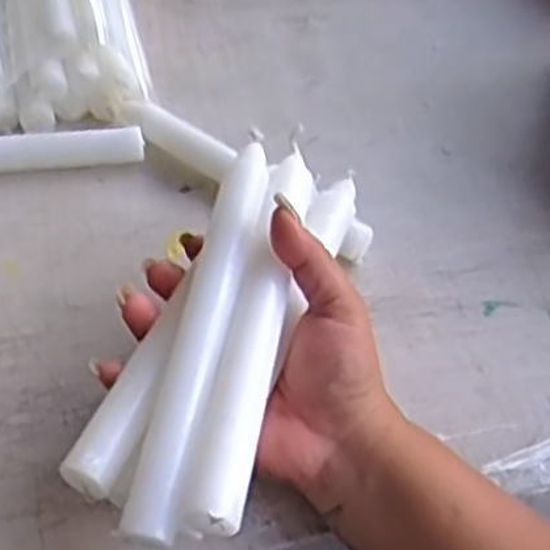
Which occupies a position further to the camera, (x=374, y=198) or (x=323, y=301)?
(x=374, y=198)

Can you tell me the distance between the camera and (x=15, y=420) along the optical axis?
0.423m

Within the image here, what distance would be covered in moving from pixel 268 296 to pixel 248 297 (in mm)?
10

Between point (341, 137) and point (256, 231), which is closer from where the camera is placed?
point (256, 231)

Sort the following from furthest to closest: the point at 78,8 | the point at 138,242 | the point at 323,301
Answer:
the point at 78,8 → the point at 138,242 → the point at 323,301

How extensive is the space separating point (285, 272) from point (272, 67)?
0.895ft

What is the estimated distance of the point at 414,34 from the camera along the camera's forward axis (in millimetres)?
654

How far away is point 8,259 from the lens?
0.491 m

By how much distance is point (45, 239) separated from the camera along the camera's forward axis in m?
0.501

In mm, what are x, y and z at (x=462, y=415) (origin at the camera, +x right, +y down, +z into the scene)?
(95, 71, 436)

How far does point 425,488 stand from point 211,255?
5.53 inches

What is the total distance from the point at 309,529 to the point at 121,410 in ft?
0.348

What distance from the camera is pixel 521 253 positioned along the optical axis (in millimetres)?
506

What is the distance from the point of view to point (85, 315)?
46.4cm

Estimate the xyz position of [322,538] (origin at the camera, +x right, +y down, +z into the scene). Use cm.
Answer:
(2.2, 12.0, 39.1)

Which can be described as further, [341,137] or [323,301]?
[341,137]

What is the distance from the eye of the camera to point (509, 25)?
2.173 ft

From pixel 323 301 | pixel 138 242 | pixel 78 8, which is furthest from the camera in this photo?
pixel 78 8

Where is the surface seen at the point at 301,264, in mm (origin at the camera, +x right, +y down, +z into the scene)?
(12, -5, 385)

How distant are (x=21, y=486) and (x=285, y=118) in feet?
1.009

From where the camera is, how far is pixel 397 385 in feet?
1.470

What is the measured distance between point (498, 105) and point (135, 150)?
0.826ft

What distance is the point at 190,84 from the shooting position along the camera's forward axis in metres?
0.609
